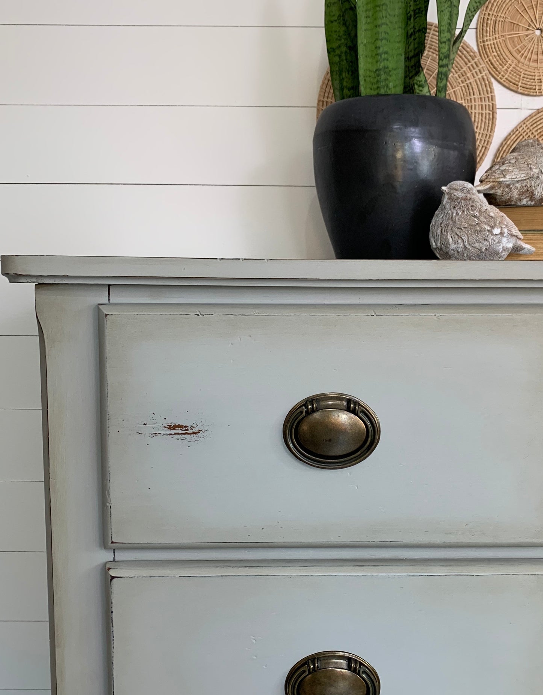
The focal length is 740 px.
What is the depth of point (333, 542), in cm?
59.4
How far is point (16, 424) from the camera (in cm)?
99.5
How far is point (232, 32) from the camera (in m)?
0.953
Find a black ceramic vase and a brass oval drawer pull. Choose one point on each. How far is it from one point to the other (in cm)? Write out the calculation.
Black ceramic vase: pixel (388, 171), depth ≈ 71.8 cm
Brass oval drawer pull: pixel (331, 431), depth ≈ 57.6 cm
Difference in the image plane ≈ 24.6 cm
Depth difference = 71.8 - 57.6 = 14.2 cm
Straight-line distance = √(difference in the image plane² + depth difference²) = √(24.6² + 14.2²) = 28.4 cm
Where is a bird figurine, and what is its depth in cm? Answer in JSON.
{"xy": [473, 228], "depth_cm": 63.3}
